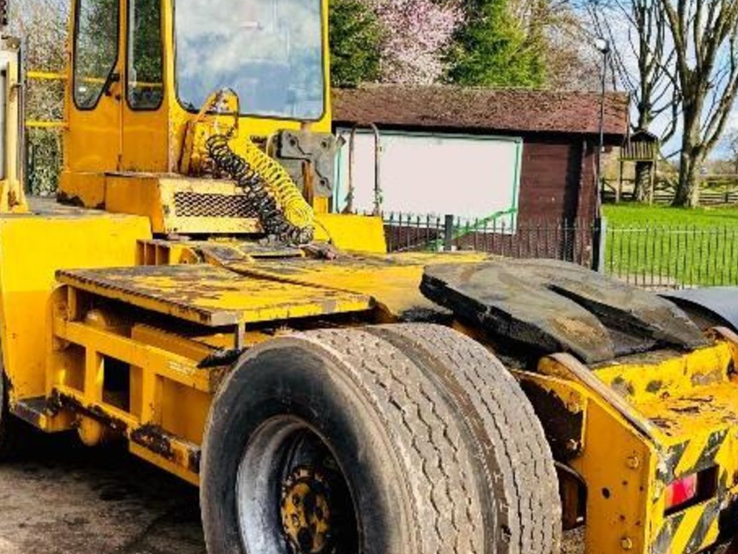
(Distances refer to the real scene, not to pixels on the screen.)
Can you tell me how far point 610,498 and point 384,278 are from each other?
1.65 m

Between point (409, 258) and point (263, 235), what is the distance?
80cm

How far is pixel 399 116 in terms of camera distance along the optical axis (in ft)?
61.1

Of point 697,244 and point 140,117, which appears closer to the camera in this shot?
point 140,117

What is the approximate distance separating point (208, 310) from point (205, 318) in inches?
1.2

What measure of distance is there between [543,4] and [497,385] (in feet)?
114

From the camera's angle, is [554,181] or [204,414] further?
[554,181]

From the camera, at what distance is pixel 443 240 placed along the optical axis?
557 inches

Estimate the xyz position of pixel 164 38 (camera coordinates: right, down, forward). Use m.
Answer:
(-1.06, -1.23, 5.37)

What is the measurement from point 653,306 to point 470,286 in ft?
2.50

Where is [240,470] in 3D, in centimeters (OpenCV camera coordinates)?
(-42, 63, 342)

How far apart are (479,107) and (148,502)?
14848 mm

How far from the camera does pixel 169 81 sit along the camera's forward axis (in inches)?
212

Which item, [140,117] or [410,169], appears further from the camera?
[410,169]

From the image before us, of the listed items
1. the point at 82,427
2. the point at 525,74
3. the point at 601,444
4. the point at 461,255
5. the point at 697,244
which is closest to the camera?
the point at 601,444

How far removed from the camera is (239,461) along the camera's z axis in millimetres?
3418

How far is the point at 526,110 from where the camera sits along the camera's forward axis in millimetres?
18895

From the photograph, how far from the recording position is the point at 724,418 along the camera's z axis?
3471 mm

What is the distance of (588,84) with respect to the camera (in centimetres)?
5054

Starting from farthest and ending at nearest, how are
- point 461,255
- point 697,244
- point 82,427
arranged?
point 697,244 > point 461,255 > point 82,427

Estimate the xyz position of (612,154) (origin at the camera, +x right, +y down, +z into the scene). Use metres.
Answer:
(7.41, -3.72, 31.45)

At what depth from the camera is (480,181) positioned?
18.7m

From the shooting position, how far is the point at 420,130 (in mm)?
18415
